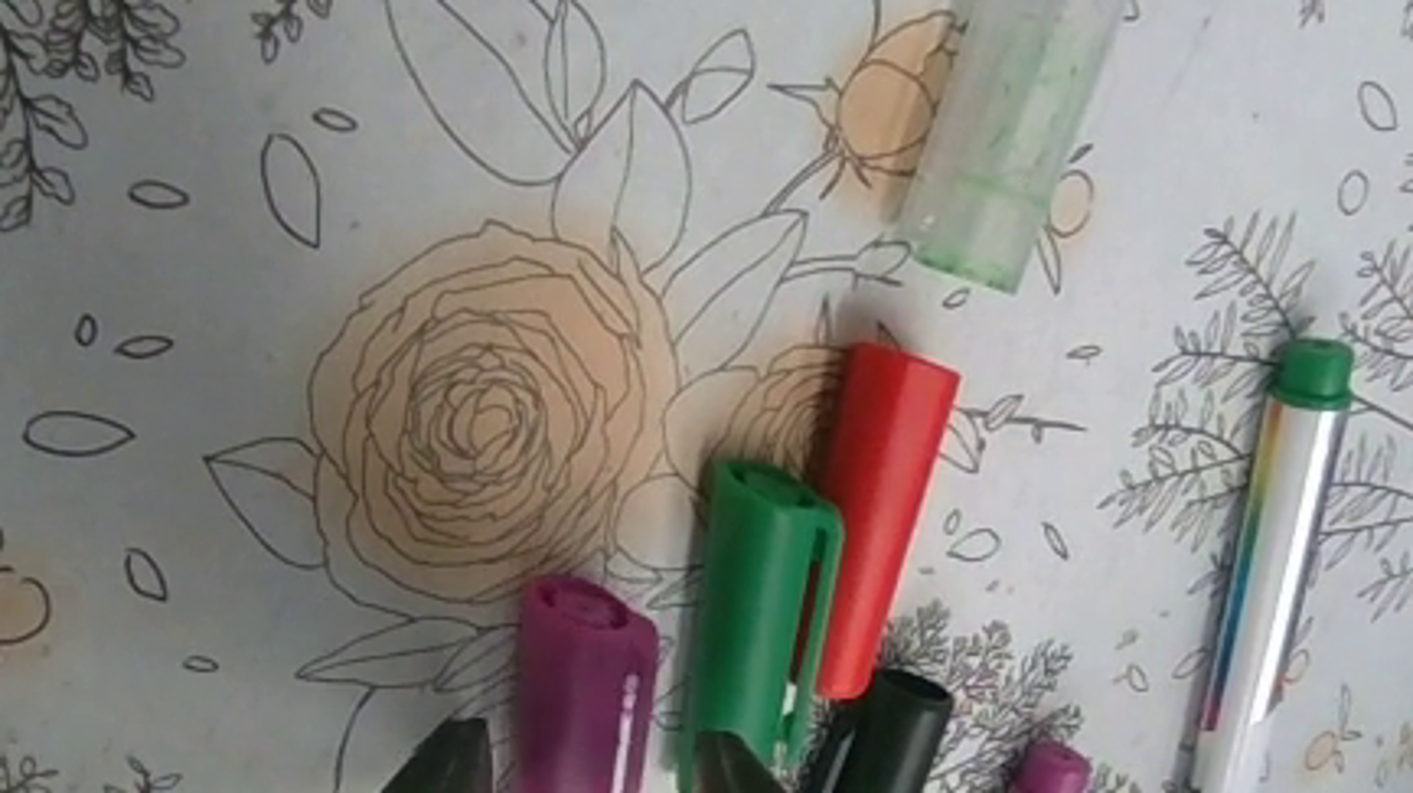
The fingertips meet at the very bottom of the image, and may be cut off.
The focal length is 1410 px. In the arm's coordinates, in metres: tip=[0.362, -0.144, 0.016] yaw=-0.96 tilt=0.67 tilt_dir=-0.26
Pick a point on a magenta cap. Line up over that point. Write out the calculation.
Magenta cap: pixel (589, 647)
Going straight down, the gripper lands at: (596, 755)
Error right in the picture ~ -0.002 m
Error up in the picture ~ 0.013 m
Picture right, in the arm's axes = (cos(yaw), sin(yaw)) = (cos(-0.96), sin(-0.96)) = (0.574, -0.819)
Picture up, in the arm's axes = (-sin(yaw), cos(yaw)) = (0.819, 0.574)
Move = error right * picture right + error up * picture up = -0.002 * (0.574, -0.819) + 0.013 * (0.819, 0.574) = (0.009, 0.009) m
New position = tip + move = (0.362, -0.144) + (0.009, 0.009) = (0.371, -0.135) m
Distance to move = sqrt(0.009**2 + 0.009**2) = 0.013 m
Lined up before moving (within 0.02 m)? 0.013 < 0.02, so yes
